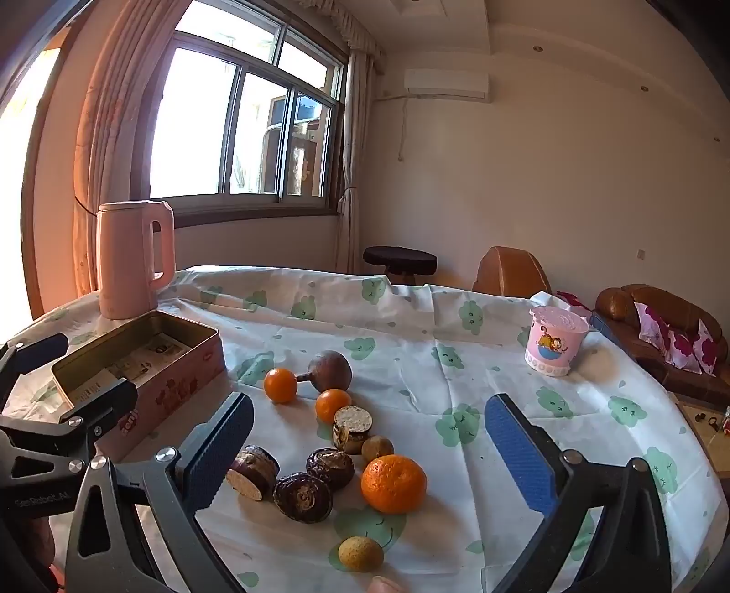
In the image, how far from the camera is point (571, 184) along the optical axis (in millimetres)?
1767

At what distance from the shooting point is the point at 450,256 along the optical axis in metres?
2.42

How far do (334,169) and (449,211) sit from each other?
1083mm

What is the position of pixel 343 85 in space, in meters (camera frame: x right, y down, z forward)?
(-0.223, -2.047, 1.875)

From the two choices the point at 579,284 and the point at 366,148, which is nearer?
the point at 579,284

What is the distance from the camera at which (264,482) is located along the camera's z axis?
0.516ft

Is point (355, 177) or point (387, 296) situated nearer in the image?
point (387, 296)

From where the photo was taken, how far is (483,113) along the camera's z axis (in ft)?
6.16

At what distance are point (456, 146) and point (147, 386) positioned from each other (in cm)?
265.0

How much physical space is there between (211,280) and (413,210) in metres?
2.25

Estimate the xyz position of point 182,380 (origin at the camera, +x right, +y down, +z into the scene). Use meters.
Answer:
(-0.189, 0.067, 0.233)

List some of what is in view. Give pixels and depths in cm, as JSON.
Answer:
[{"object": "small yellowish fruit", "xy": [360, 553], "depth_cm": 11.7}, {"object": "tin", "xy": [151, 360], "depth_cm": 28.4}, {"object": "big orange", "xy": [394, 483], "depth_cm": 15.9}]

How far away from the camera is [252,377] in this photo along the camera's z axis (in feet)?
0.98

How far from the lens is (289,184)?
5.911 feet

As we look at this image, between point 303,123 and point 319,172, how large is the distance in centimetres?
47.0

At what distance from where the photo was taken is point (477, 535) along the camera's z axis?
0.459ft

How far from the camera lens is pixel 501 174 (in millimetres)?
2020

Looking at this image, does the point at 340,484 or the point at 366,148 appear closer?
the point at 340,484
